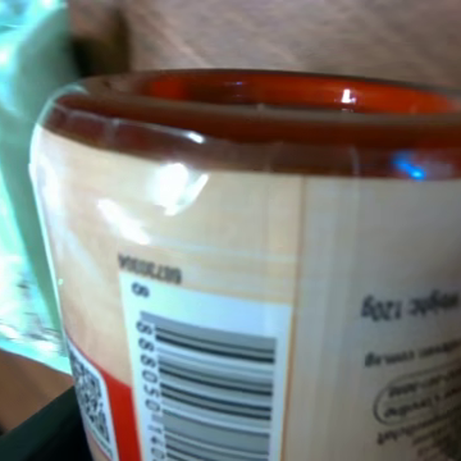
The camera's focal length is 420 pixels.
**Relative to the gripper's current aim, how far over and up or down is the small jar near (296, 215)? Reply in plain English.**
Getting the TCP in line with the small jar near (296, 215) takes 0.2 cm to the right and 5.5 cm up.

